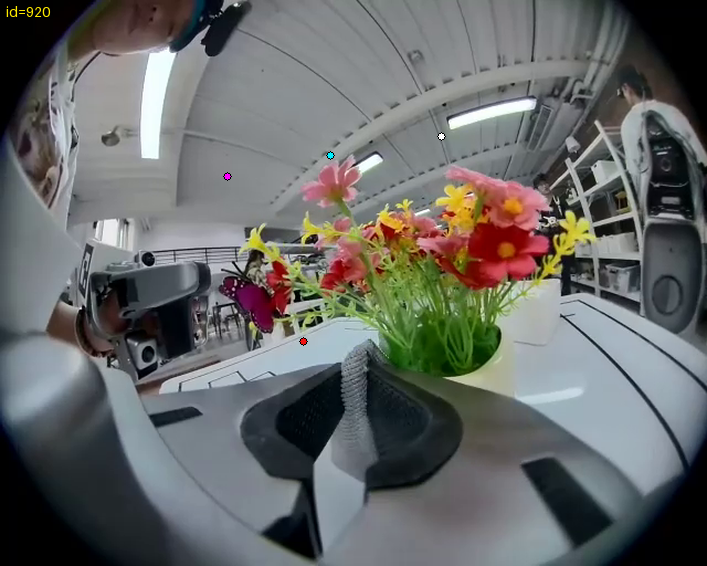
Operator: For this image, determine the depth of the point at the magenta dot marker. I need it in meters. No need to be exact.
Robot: 2.0m.
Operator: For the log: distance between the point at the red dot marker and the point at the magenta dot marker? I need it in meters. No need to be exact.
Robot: 3.1m.
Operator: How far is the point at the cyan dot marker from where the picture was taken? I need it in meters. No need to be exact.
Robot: 2.2m.
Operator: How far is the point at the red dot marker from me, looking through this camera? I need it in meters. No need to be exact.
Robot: 0.5m.
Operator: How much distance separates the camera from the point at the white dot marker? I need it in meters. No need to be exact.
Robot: 2.1m.
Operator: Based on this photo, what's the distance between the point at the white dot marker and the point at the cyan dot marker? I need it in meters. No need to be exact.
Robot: 1.9m.
